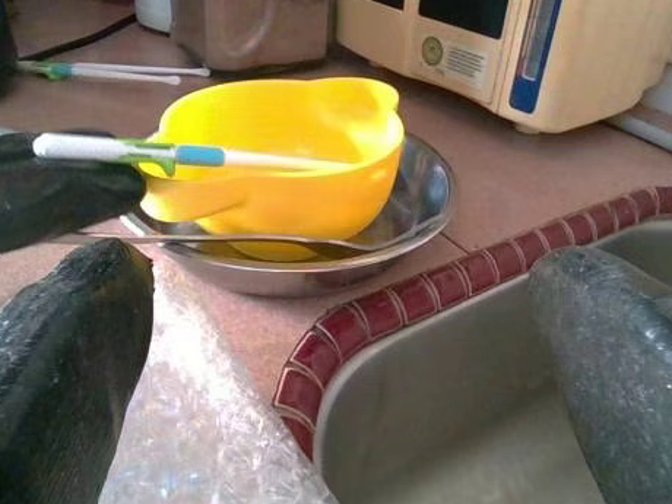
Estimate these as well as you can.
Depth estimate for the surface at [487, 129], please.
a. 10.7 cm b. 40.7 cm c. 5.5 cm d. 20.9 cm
b
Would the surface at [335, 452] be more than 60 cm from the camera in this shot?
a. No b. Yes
a
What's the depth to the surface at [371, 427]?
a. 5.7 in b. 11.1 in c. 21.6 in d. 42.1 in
b
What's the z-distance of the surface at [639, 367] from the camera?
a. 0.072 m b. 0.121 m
a
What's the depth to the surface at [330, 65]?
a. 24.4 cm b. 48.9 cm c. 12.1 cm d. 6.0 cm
b
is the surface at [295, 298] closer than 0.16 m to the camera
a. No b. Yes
a
